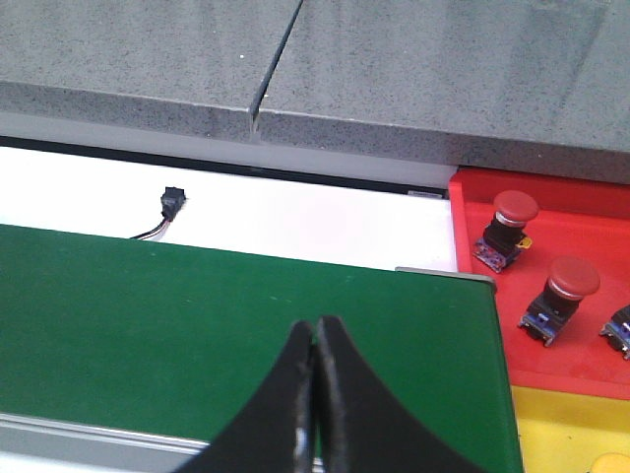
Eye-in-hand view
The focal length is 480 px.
Q1. How far is it from the point at (467, 456) over to the point at (475, 215) (metres)? No need to be exact.
A1. roughly 0.29m

Q2. How far is it from the point at (486, 448) over to the point at (180, 77) (metres)? No need to be exact.
A2. roughly 0.45m

Q3. How far is it from the point at (310, 149) over to the point at (534, 63) (metres)? No need to be exact.
A3. roughly 0.30m

Q4. the point at (486, 448) vs the point at (180, 77), which is further away
A4. the point at (180, 77)

Q5. Who's closer to the camera, the point at (475, 215) or the point at (467, 456)?
A5. the point at (467, 456)

Q6. distance camera the point at (474, 22)
I need it in metres. No need to be exact.
A6. roughly 0.67m

Q7. how about the point at (534, 63), is it farther than 0.4m from the camera
True or false?
A7. true

Q8. I'd like the distance from the camera to the point at (310, 149). I need it in metres. No need to be exact.
A8. roughly 0.52m

